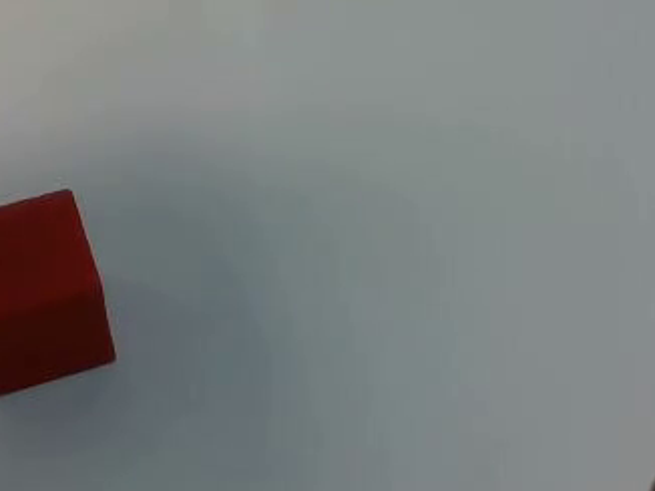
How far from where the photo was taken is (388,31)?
23.40 inches

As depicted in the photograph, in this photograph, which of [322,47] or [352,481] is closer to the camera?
[352,481]

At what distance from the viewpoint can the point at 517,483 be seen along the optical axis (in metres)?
0.437

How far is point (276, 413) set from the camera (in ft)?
1.490

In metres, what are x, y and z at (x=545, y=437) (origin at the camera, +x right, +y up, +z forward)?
(0.078, -0.069, 0.449)

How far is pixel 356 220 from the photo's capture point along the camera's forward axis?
51.6cm

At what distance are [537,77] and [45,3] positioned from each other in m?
0.246

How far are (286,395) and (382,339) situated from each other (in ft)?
0.148

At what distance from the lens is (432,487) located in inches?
17.13

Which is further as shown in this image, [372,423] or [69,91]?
[69,91]

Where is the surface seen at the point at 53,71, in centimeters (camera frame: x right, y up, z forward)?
(-13.1, 8.3, 57.7)

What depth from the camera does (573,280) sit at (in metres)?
0.495

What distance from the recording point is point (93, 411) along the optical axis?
0.454 meters

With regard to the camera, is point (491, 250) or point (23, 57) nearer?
point (491, 250)

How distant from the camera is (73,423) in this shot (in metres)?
0.451

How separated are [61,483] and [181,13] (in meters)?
0.263

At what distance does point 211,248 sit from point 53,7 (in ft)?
0.596
